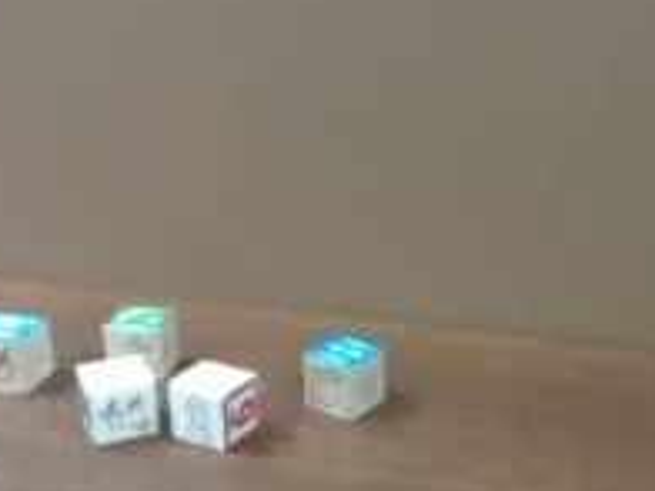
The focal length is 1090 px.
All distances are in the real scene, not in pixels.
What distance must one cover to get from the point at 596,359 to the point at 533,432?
96 mm

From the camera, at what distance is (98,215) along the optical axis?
2.292ft

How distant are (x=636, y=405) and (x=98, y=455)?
264 mm

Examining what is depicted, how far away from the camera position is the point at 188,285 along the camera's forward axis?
696 millimetres

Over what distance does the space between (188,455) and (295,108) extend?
0.718 feet

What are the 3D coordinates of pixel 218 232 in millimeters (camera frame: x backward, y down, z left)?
(-677, -6, 62)

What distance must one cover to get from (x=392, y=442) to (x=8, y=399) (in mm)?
196

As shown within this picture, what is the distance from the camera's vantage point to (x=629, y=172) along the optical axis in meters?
0.588

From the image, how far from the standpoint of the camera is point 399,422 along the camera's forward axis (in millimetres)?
535

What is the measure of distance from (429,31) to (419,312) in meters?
0.165

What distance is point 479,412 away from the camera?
0.540m

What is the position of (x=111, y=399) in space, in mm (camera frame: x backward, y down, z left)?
(-515, 71, 96)

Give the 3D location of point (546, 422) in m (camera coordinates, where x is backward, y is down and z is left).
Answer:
(-0.530, 0.089, -0.110)

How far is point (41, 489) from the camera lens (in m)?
0.488

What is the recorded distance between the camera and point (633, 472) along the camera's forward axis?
1.578 ft

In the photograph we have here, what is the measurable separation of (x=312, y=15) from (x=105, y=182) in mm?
168

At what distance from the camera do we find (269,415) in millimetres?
544

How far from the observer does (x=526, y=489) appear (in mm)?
473
